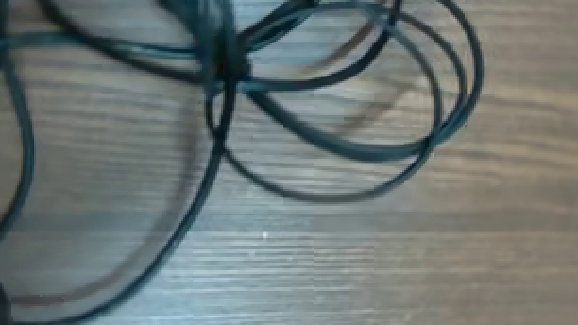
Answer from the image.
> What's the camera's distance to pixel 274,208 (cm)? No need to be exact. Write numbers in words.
thirty-one centimetres
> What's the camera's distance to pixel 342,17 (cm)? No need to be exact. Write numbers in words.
twenty-nine centimetres
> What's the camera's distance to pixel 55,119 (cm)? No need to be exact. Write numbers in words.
twenty-seven centimetres
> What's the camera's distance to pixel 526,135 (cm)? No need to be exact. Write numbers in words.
thirty-four centimetres
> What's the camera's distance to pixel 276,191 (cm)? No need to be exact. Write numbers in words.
thirty-one centimetres
